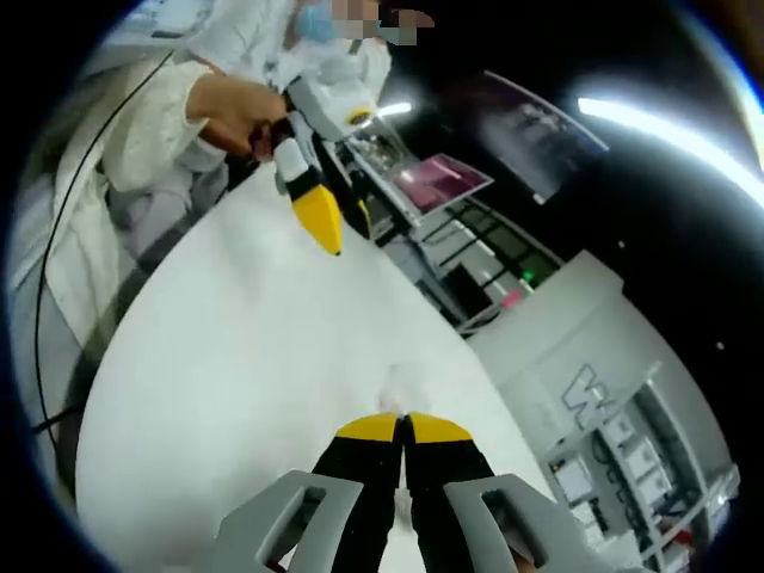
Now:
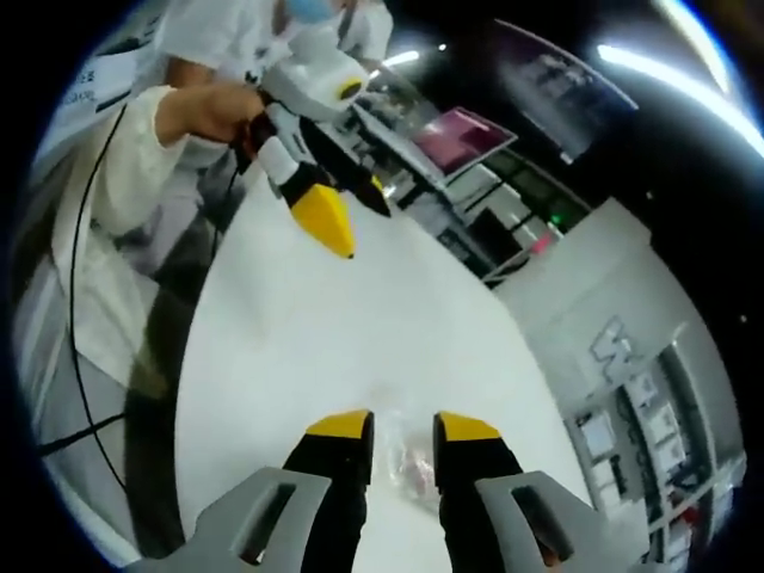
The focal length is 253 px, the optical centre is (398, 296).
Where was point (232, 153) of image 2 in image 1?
[225, 168]
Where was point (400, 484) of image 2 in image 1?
hidden
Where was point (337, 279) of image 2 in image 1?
[312, 278]
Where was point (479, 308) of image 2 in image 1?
[449, 347]
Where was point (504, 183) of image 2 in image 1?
[478, 240]
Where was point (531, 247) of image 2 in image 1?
[502, 302]
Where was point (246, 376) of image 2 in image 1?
[209, 322]
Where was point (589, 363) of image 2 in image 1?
[560, 411]
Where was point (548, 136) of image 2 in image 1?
[522, 179]
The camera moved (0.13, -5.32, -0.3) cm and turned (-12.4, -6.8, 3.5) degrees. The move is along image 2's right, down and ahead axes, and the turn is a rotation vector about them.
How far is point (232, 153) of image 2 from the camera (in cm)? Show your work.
In image 1: (225, 168)
Lens distortion: too large to triangulate
Depth ≈ 54.9 cm
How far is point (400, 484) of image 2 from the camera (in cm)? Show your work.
In image 1: hidden, so can't triangulate
Depth ≈ 15.5 cm
